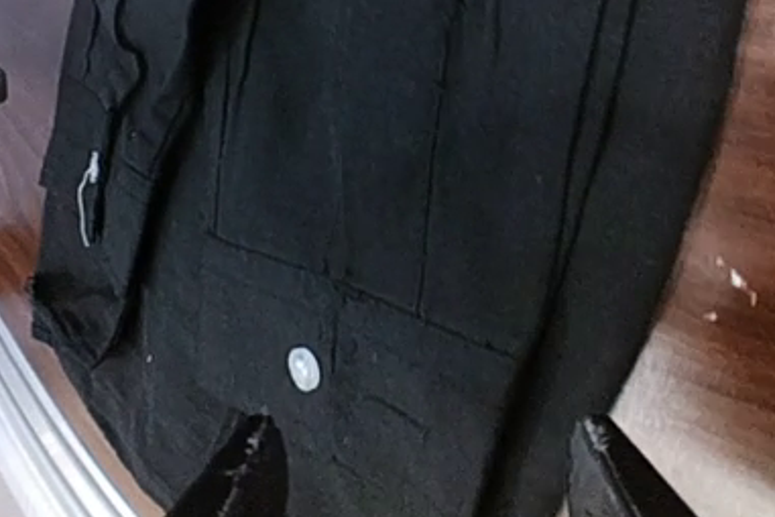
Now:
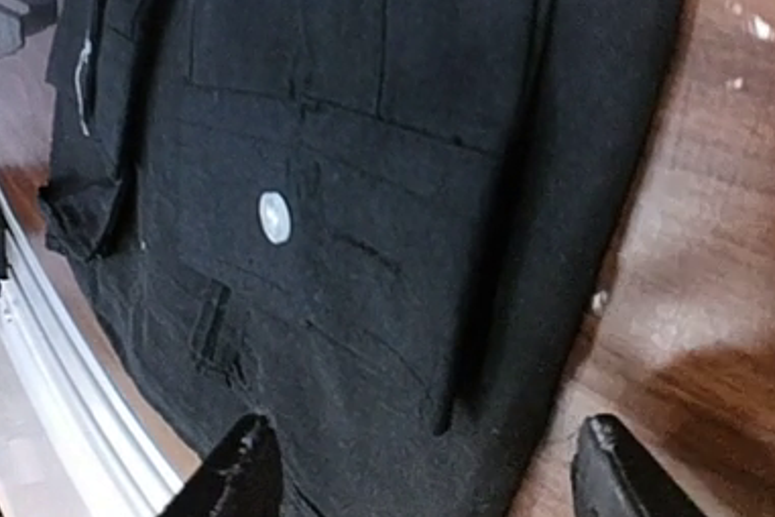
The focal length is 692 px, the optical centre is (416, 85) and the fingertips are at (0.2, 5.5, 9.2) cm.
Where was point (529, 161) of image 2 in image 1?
[543, 360]
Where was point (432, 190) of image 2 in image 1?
[463, 379]
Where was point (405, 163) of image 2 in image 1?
[440, 355]
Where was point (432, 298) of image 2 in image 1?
[459, 458]
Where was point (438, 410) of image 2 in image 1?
out of view
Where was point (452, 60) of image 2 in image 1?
[486, 280]
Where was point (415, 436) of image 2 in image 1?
out of view
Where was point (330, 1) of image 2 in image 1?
[372, 209]
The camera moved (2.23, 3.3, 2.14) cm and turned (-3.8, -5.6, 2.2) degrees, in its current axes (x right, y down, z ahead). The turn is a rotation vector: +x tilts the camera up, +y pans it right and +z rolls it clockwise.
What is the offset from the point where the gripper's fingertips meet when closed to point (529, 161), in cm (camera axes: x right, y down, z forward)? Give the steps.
Same point in image 1: (543, 360)
Lens distortion: too large to triangulate
Depth ~ 10.7 cm
Right of the camera = (x - centre x) * depth / focal length = (529 - 416) * 10.7 / 692 = 1.7 cm
Down from the camera = (y - centre y) * depth / focal length = (161 - 85) * 10.7 / 692 = 1.2 cm
Offset = (right, down, depth) - fingertips = (1.7, 1.2, 10.7) - (0.2, 5.5, 9.2) = (1.5, -4.3, 1.5) cm
Would closing now pinch that exact spot? no
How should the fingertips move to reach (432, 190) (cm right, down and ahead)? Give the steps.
Same point in image 1: (463, 379)
Lens distortion: too large to triangulate
Depth ~ 11.3 cm
Right of the camera = (x - centre x) * depth / focal length = (432 - 416) * 11.3 / 692 = 0.3 cm
Down from the camera = (y - centre y) * depth / focal length = (190 - 85) * 11.3 / 692 = 1.7 cm
Offset = (right, down, depth) - fingertips = (0.3, 1.7, 11.3) - (0.2, 5.5, 9.2) = (0.1, -3.8, 2.1) cm
Would closing now pinch that exact spot? no
